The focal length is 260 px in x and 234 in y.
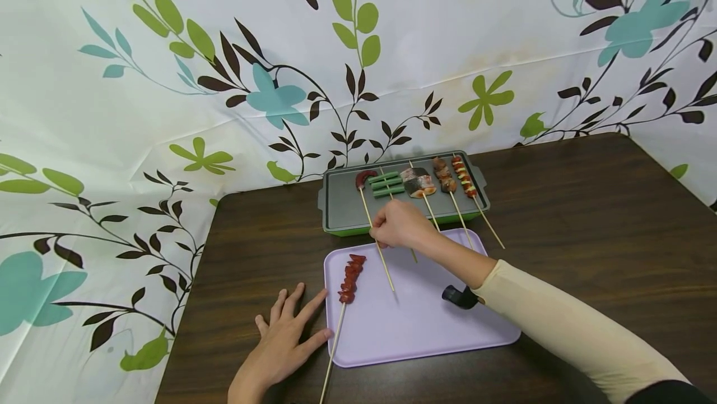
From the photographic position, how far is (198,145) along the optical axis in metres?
0.499

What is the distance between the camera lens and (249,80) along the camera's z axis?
40.7 centimetres

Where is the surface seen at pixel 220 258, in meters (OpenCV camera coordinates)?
(-0.313, 0.139, 0.567)

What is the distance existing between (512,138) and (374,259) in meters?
0.440

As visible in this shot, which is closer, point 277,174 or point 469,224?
point 469,224

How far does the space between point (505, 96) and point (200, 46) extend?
51.1cm

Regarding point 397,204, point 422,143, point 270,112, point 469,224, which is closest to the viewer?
point 397,204

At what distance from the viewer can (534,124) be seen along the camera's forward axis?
55.6 cm

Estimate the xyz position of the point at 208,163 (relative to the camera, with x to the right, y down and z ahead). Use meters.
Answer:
(-0.319, -0.088, 0.535)

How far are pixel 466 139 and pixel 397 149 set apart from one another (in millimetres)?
157

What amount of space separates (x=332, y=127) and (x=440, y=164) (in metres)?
0.231

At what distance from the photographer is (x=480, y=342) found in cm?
38.5

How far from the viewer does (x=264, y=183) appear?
64.1 cm

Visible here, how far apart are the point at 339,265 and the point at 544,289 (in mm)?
328

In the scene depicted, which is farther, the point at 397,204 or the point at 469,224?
the point at 469,224

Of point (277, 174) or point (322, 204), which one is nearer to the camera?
point (322, 204)

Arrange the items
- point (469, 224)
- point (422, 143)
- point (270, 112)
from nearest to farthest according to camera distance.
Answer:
point (270, 112) → point (469, 224) → point (422, 143)

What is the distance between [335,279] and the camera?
0.484m

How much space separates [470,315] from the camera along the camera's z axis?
417 mm

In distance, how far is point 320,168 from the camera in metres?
0.607

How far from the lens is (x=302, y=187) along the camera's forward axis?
67.4 cm

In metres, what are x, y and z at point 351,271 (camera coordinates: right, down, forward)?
(-0.019, 0.143, 0.475)

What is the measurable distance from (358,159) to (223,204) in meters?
0.387
